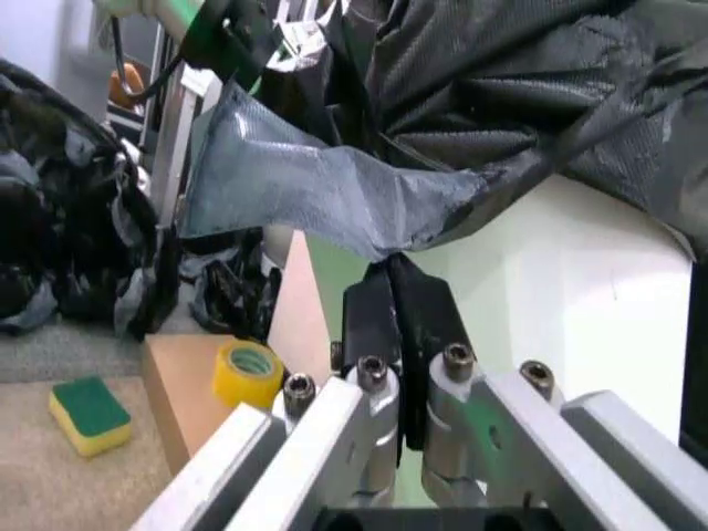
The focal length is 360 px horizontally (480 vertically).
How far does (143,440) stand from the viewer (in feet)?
1.78

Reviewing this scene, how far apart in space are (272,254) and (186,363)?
1.682 feet

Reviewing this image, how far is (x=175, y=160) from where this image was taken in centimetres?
101.1

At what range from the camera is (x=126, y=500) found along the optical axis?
465mm

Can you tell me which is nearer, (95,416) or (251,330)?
(95,416)

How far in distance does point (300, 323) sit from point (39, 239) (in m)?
0.50

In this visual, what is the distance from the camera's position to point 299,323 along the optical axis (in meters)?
0.76

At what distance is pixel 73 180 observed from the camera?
763 mm

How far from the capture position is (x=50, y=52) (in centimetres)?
119.0

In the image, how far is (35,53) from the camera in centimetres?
117.2

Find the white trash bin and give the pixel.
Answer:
(576, 298)

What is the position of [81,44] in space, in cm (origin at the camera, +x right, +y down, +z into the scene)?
(-92.4, -58.6, 123.0)

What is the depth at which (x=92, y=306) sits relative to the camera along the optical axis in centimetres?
69.7

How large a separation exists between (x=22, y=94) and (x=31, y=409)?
49.9 centimetres

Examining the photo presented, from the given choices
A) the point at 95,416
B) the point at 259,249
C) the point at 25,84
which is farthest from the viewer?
the point at 259,249

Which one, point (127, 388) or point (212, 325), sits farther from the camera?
point (212, 325)

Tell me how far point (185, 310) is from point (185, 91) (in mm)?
464

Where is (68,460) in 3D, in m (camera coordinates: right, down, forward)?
(-0.373, 0.189, 0.474)
